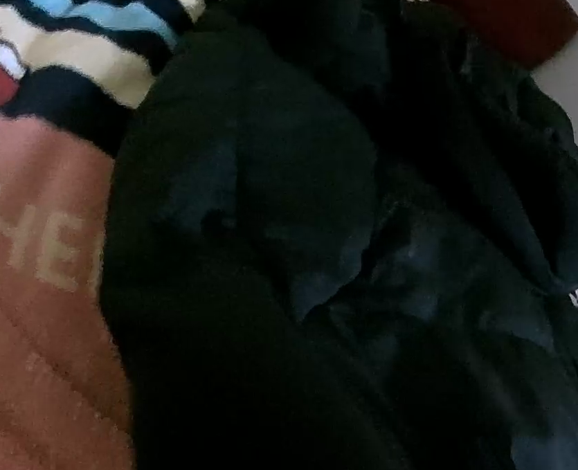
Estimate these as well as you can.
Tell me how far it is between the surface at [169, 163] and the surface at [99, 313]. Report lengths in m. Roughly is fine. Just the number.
0.05

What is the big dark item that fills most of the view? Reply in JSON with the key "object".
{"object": "garment"}

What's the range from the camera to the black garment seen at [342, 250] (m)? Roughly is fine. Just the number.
0.15

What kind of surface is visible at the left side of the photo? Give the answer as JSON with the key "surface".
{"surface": "soft fabric with a printed pattern and letters"}

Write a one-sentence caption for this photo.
A close, dimly lit view of dark clothing lying on patterned, colourful fabric.

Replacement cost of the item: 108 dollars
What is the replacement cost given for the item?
108 dollars

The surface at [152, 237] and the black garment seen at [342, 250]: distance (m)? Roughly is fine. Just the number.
0.07

